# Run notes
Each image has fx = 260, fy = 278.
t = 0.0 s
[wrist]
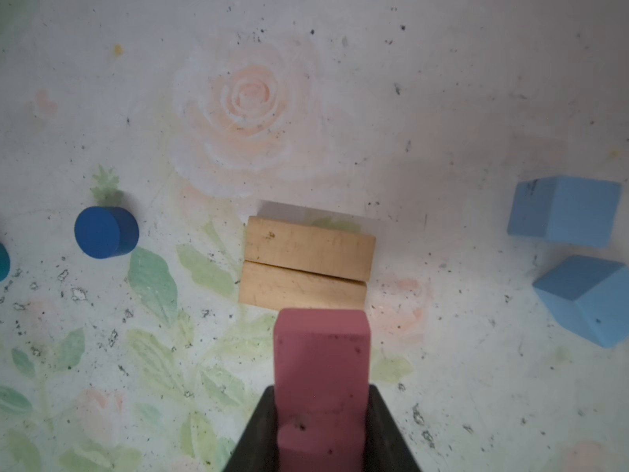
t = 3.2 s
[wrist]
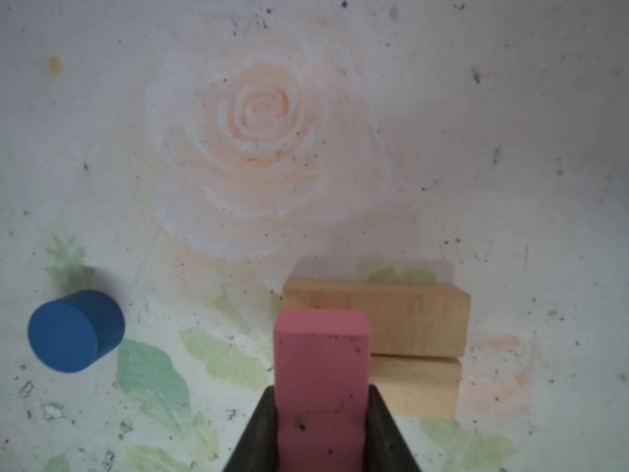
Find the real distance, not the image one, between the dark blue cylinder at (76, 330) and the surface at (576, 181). 21.5 centimetres
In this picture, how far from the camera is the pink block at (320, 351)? 7.5 centimetres
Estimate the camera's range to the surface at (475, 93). 10.8 centimetres
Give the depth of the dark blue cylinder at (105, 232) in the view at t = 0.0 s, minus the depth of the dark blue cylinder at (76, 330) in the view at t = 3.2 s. 5.4 centimetres
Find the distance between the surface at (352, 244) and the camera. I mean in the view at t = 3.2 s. 11.6 centimetres
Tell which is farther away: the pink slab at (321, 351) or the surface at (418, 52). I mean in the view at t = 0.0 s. The surface at (418, 52)
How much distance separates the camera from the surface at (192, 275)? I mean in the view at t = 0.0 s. 17.7 centimetres
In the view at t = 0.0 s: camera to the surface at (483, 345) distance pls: 16.1 centimetres
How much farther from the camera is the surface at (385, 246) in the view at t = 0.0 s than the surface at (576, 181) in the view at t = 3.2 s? 5.4 centimetres
